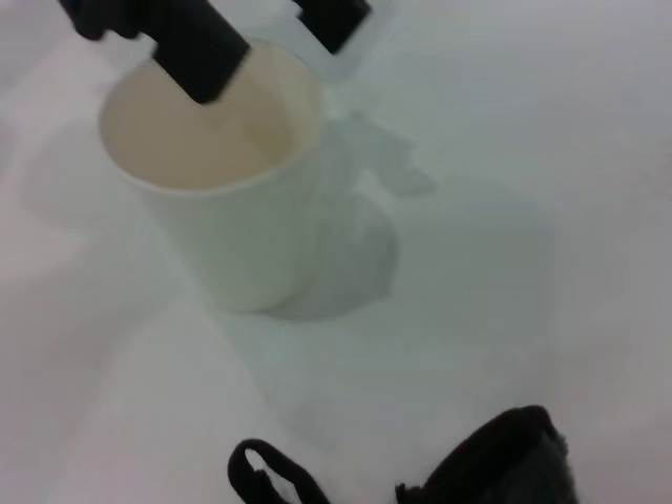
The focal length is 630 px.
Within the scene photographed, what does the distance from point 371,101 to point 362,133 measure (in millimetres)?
23

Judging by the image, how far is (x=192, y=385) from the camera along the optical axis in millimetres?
236

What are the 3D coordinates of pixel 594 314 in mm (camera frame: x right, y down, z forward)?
(96, 23, 244)

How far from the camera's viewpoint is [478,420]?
22.5 cm

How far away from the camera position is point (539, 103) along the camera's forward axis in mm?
316

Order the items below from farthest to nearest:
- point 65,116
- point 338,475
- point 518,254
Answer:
point 65,116
point 518,254
point 338,475

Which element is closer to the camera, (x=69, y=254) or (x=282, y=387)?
(x=282, y=387)

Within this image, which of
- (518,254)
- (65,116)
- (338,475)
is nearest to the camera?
(338,475)

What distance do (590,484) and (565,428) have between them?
0.019 m

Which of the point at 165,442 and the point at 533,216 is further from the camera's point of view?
the point at 533,216

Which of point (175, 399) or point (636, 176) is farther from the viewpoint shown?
point (636, 176)

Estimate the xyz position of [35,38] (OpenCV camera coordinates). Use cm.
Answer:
(-18.0, -12.6, 37.5)

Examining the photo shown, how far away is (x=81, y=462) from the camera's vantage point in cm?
22.2

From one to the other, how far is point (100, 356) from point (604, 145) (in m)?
0.237

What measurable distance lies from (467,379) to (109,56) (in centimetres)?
27.0

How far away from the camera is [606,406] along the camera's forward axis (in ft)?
0.729

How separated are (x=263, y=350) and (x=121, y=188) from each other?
0.378 ft

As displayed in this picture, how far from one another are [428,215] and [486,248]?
29 millimetres

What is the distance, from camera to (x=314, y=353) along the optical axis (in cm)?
24.2

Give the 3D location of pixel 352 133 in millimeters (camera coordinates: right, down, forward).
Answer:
(4, -59, 313)

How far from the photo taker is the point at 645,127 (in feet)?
0.988

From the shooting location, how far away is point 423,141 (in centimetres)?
30.6

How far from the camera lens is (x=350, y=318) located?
0.822 feet
